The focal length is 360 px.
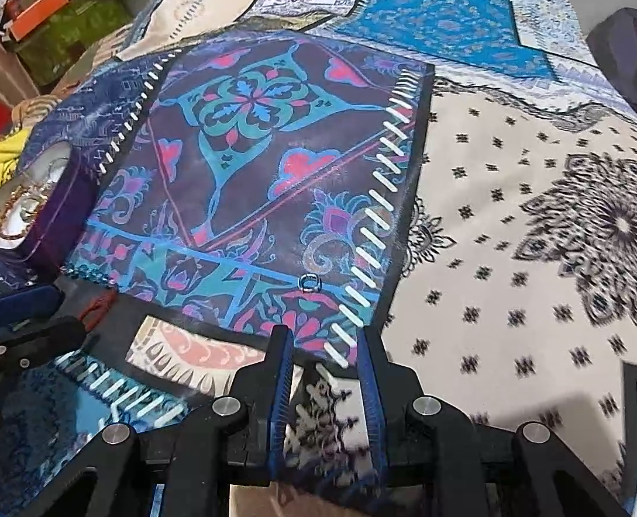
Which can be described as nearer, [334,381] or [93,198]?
[334,381]

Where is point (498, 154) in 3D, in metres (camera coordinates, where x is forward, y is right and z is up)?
(0.171, 0.096, 0.055)

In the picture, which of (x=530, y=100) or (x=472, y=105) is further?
(x=530, y=100)

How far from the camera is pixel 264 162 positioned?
0.633ft

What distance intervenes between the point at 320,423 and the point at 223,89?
0.21 metres

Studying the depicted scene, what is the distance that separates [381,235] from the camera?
0.17m

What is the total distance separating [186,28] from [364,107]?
44.9 centimetres

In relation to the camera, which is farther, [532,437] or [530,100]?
[530,100]

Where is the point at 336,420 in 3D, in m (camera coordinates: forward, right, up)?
(0.124, 0.007, -0.060)

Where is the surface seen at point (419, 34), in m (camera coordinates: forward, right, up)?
(0.358, 0.120, 0.266)

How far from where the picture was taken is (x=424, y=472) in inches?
2.58

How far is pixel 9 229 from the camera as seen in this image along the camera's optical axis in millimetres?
183

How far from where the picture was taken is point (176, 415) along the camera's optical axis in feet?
0.44

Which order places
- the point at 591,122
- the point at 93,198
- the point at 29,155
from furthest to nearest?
the point at 29,155, the point at 93,198, the point at 591,122

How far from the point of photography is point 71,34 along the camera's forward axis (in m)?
1.04

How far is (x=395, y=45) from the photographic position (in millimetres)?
322

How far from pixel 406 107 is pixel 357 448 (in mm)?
171

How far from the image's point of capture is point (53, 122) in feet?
0.91

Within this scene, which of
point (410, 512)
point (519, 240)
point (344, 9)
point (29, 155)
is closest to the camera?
point (410, 512)

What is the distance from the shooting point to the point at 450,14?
388 mm

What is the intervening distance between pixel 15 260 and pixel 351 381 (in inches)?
8.18

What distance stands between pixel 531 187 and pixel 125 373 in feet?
0.72

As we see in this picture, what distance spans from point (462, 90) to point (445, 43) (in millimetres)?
206
